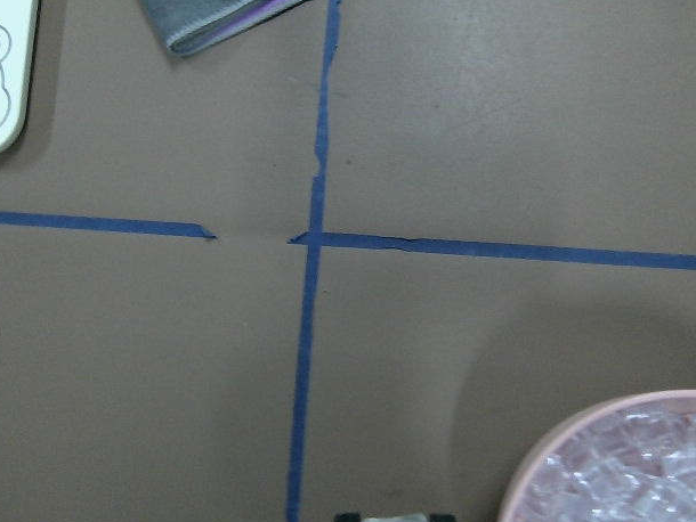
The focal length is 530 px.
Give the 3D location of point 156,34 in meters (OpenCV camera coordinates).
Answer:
(-0.148, -0.176, 0.410)

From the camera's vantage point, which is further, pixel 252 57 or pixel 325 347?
pixel 252 57

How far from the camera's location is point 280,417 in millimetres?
375

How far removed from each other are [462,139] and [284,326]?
0.185 metres

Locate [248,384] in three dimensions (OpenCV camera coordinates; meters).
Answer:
(-0.072, 0.089, 0.379)

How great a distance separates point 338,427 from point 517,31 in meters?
0.312

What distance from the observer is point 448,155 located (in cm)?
37.8

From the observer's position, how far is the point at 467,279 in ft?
1.213

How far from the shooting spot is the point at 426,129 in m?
0.381

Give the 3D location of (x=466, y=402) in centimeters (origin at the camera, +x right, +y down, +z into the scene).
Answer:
(8.1, 9.8, 36.2)

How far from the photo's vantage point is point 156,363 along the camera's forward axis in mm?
387

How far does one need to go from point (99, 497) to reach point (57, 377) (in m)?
0.093

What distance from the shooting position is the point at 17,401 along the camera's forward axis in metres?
0.396

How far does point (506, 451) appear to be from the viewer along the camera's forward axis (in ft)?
1.169

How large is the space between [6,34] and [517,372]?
47.1 cm

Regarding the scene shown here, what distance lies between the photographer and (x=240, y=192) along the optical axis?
1.285 feet

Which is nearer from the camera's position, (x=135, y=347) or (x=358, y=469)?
(x=358, y=469)

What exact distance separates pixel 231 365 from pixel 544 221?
24.5 cm

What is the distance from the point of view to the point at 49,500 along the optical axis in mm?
387

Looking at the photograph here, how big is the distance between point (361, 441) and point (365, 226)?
15.2cm

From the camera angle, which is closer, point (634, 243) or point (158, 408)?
point (634, 243)
